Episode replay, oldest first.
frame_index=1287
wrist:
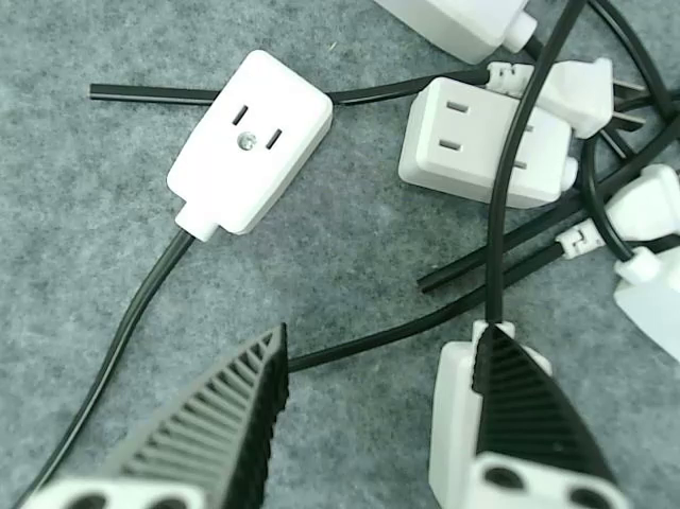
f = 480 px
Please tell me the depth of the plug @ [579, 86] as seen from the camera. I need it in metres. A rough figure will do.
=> 0.13m
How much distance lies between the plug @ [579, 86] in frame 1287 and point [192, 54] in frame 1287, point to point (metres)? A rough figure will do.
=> 0.10m
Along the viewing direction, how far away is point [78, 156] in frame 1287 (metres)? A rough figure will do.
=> 0.13m
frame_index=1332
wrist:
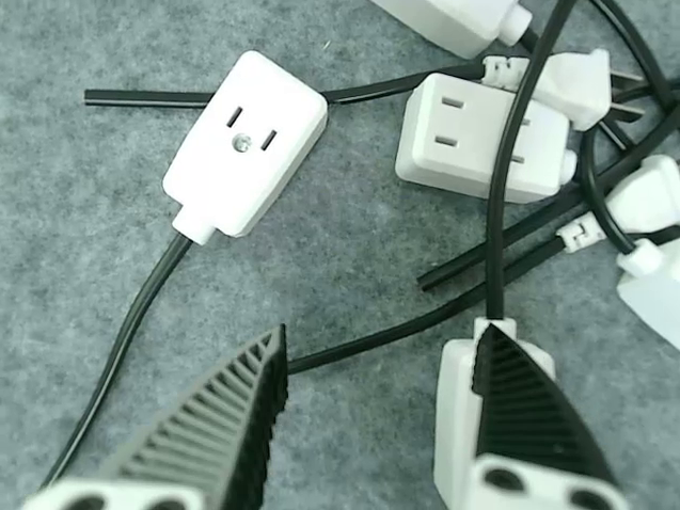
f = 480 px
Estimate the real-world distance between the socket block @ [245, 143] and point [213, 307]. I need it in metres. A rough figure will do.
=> 0.04m
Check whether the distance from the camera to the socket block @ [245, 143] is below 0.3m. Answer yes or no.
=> yes
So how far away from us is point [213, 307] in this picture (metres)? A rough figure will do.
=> 0.13m
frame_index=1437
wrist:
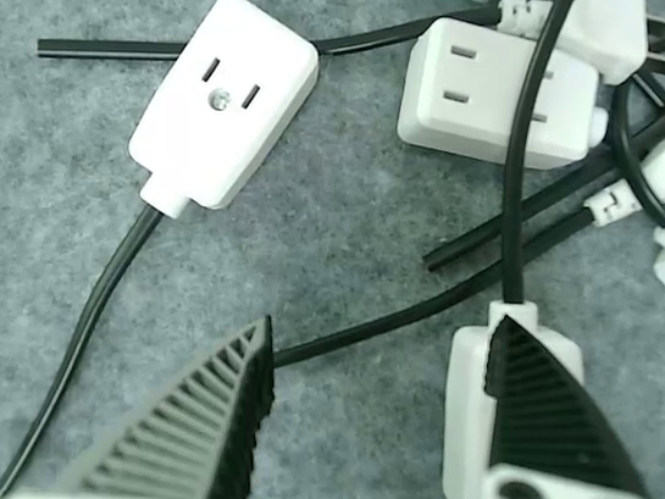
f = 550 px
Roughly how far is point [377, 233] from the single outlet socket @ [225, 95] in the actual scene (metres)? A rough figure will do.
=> 0.05m
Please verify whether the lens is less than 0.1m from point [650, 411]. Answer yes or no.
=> no
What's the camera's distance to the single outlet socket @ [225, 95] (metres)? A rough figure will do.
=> 0.12m
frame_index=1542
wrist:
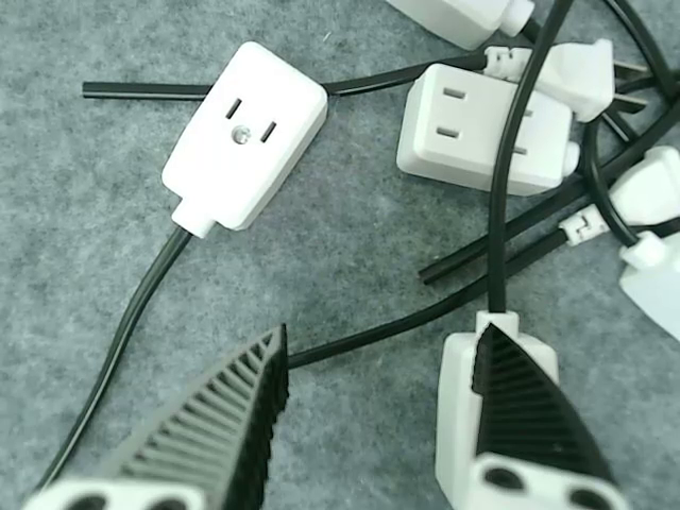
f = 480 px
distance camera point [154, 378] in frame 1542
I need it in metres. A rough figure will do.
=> 0.13m
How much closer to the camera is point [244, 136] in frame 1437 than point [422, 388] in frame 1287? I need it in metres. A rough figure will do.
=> 0.02m
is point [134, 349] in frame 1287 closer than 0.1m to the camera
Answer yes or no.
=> no
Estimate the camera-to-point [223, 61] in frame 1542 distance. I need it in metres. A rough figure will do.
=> 0.13m
